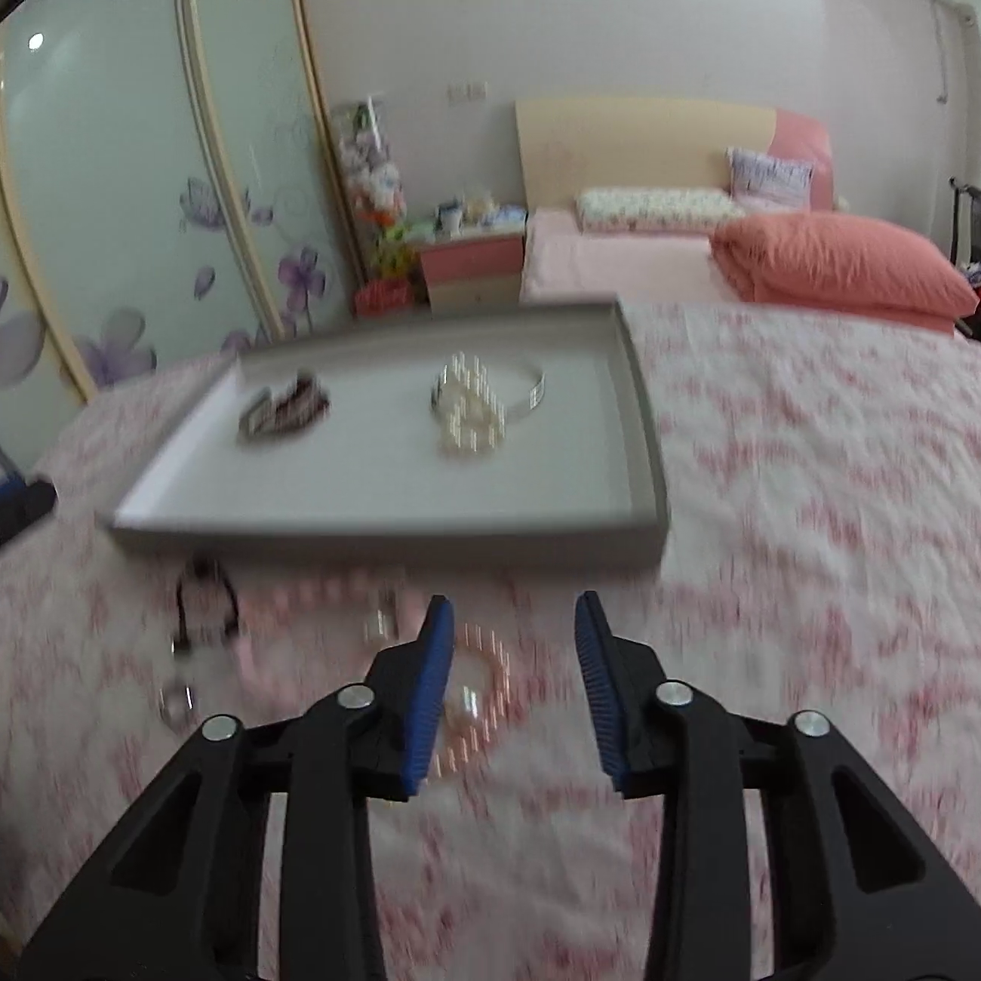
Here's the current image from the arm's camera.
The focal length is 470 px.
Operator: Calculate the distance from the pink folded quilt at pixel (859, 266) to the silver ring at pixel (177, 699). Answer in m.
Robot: A straight line from the pink folded quilt at pixel (859, 266) to the silver ring at pixel (177, 699) would be 1.295 m long.
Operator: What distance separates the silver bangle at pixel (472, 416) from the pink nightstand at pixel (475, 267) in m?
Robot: In the real scene, the silver bangle at pixel (472, 416) and the pink nightstand at pixel (475, 267) are separated by 1.761 m, point to point.
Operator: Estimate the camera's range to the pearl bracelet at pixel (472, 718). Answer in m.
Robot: The z-distance from the camera to the pearl bracelet at pixel (472, 718) is 0.149 m.
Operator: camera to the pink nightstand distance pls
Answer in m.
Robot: From the viewpoint of this photo, the pink nightstand is 1.774 m away.
